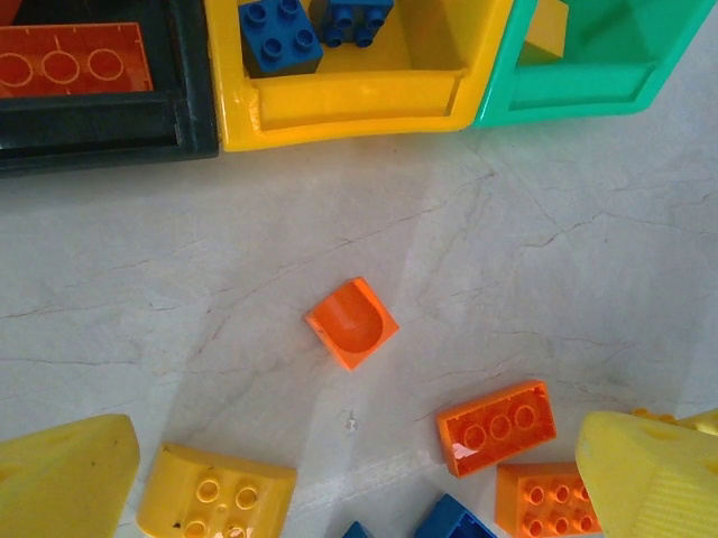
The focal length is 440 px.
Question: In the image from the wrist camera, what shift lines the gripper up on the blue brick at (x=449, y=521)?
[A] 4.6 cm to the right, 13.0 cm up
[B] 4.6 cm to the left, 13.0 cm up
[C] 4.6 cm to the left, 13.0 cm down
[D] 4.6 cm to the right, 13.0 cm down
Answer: [D]

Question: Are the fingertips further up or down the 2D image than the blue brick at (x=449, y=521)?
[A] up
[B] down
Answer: [A]

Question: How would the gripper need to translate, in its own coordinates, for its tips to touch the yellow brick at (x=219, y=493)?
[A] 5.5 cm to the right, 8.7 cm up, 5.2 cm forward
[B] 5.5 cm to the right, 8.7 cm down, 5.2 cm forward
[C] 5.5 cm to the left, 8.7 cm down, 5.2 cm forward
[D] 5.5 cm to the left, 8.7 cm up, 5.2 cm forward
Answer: [C]

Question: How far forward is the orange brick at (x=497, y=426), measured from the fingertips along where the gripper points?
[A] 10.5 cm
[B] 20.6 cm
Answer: [A]

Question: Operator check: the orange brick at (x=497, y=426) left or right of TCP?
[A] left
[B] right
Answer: [B]

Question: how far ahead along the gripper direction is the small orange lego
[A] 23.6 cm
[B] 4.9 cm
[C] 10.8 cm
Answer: [C]

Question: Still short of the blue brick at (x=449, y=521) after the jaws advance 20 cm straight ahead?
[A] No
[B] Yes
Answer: [A]

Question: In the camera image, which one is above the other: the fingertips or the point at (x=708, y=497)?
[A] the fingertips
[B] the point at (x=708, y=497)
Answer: [A]

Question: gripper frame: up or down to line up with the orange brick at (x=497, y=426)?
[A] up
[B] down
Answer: [B]

